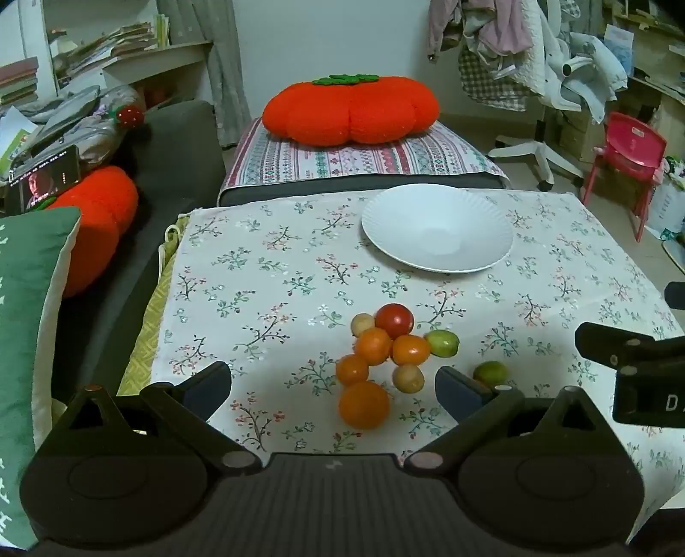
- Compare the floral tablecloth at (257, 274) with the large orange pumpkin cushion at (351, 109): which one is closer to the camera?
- the floral tablecloth
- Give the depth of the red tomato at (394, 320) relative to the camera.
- 31.2 cm
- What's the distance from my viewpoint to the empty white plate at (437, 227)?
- 45.3 cm
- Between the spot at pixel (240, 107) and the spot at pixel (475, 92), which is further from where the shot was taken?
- the spot at pixel (240, 107)
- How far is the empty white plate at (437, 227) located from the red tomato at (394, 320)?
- 21.0 cm
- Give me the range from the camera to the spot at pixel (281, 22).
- 135.4 cm
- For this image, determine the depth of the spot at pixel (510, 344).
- 30.4 cm
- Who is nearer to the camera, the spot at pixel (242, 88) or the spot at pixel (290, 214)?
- the spot at pixel (290, 214)
